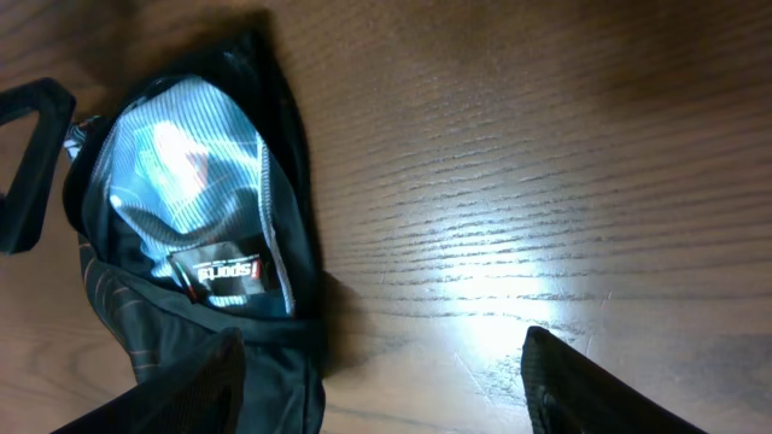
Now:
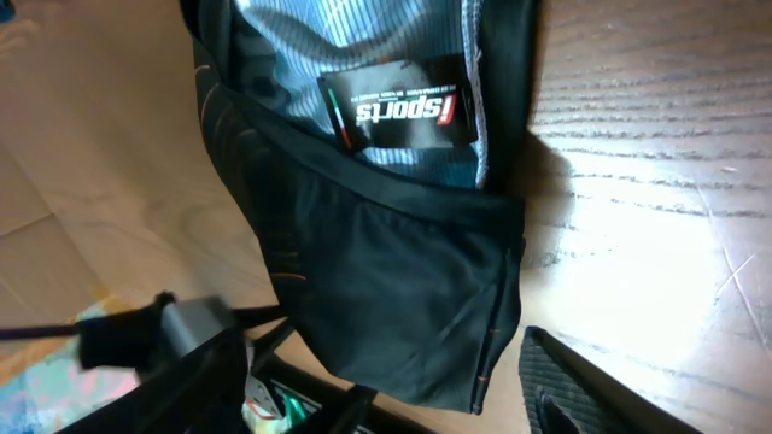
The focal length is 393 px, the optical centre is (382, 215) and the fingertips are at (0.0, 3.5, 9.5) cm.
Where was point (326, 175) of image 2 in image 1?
[184, 316]
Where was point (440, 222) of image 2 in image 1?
[264, 343]
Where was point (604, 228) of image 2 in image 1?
[391, 331]
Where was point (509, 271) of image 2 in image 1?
[311, 373]
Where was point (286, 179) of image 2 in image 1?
[153, 321]
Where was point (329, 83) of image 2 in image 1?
[176, 259]
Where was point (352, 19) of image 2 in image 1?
[190, 216]
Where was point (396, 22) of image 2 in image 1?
[220, 215]
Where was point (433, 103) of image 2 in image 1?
[245, 266]
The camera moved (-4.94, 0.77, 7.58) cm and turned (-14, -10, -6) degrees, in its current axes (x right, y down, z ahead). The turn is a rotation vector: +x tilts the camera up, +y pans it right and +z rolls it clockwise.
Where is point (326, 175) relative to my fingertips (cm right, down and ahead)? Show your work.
Same point in image 1: (184, 316)
Lens distortion: small
Without the rotation = (184, 316) rotated by (14, 10, 6) degrees = (264, 199)
Parallax in x = 264 - 326 = -62 px
Pixels from centre = 264 - 382 = -118 px
Depth = (focal length * move right - pixels from centre * move ahead) / parallax = (393 * (-4.94) - (-118) * 7.58) / (-62) = (-1941.42 - (-894.44)) / (-62) = -1046.98 / (-62) = 16.9 cm
Right of the camera = (x - centre x) * depth / focal length = (326 - 382) * 16.9 / 393 = -2.4 cm
Down from the camera = (y - centre y) * depth / focal length = (175 - 215) * 16.9 / 393 = -1.7 cm
From the fingertips = (right, down, depth) - fingertips = (-2.4, -1.7, 16.9) - (0.0, 3.5, 9.5) = (-2.4, -5.2, 7.4) cm
Between the fingers? no
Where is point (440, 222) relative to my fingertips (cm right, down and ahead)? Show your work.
Same point in image 1: (264, 343)
Lens distortion: small
Without the rotation = (264, 343) rotated by (14, 10, 6) degrees = (333, 232)
Parallax in x = 333 - 440 = -107 px
Pixels from centre = 333 - 382 = -49 px
Depth = (focal length * move right - pixels from centre * move ahead) / parallax = (393 * (-4.94) - (-49) * 7.58) / (-107) = (-1941.42 - (-371.42)) / (-107) = -1570 / (-107) = 14.7 cm
Right of the camera = (x - centre x) * depth / focal length = (440 - 382) * 14.7 / 393 = 2.2 cm
Down from the camera = (y - centre y) * depth / focal length = (222 - 215) * 14.7 / 393 = 0.3 cm
From the fingertips = (right, down, depth) - fingertips = (2.2, 0.3, 14.7) - (0.0, 3.5, 9.5) = (2.2, -3.2, 5.2) cm
Between the fingers? no
